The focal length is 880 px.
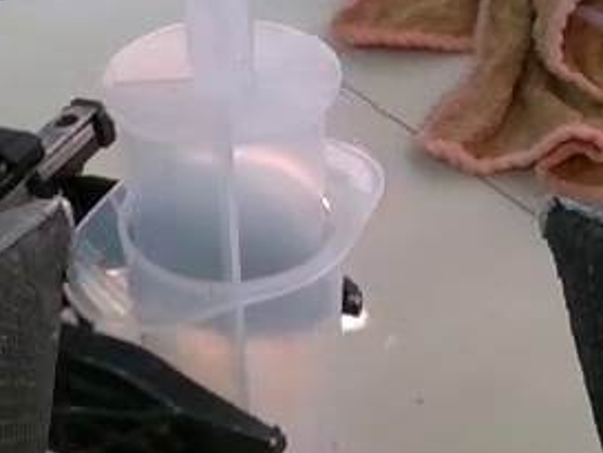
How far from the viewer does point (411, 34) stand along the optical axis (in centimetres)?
53.7

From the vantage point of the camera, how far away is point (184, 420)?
15.4 cm

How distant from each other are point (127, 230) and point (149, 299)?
1.4cm

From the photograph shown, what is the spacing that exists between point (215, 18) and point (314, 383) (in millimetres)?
80

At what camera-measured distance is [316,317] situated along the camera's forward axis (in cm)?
17.1

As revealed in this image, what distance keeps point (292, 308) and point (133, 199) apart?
0.118 ft

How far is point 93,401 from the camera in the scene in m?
0.157

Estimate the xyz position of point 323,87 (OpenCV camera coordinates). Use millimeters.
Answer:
(4, -24, 150)

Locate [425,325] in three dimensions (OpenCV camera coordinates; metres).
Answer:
(0.054, 0.043, 0.394)

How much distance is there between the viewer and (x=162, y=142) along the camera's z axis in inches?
5.84

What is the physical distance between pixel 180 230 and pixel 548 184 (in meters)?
0.316

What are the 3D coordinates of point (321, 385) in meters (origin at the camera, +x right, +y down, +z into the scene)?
(0.004, 0.034, 0.189)

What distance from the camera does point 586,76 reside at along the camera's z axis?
47.2 centimetres

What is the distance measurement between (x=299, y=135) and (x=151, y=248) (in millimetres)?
36

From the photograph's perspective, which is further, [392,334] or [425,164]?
[425,164]

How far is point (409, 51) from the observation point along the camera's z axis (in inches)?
21.38

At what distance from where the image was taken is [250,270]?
16.1 cm

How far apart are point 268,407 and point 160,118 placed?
0.064 meters

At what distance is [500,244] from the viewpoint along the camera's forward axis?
1.384ft
